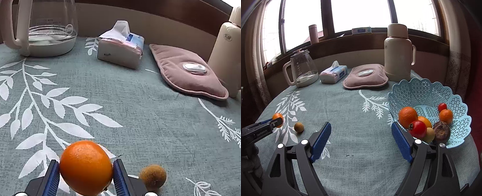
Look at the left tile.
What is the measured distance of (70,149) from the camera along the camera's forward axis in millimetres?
108

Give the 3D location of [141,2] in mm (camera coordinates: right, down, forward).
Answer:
(84, -319, 514)

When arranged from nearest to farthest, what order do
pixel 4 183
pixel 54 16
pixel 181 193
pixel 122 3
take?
pixel 4 183, pixel 181 193, pixel 54 16, pixel 122 3

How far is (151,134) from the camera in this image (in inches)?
8.57

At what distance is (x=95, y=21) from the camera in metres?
0.527

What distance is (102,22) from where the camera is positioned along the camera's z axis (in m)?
0.532

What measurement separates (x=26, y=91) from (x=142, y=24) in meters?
0.465

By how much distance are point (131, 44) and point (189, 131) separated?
20.8 cm

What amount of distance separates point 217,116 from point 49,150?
11.41 inches

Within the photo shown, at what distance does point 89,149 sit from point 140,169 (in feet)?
0.274

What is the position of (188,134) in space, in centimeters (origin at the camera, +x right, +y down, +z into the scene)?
(10.1, 4.9, 23.4)

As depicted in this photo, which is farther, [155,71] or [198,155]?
[155,71]

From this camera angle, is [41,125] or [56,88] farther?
[56,88]

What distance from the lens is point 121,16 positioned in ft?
1.750

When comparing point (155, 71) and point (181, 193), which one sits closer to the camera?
point (181, 193)

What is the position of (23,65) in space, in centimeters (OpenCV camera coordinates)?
(-17.7, -6.7, 28.5)

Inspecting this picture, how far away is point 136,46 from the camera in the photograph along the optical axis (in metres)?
0.354

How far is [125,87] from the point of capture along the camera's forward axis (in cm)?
28.1

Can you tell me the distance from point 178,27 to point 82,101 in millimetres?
511

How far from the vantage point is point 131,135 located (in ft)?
0.681

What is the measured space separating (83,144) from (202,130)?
20.8 cm

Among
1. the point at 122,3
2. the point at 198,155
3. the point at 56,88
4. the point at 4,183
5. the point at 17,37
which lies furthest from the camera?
the point at 122,3

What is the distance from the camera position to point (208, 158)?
0.203m
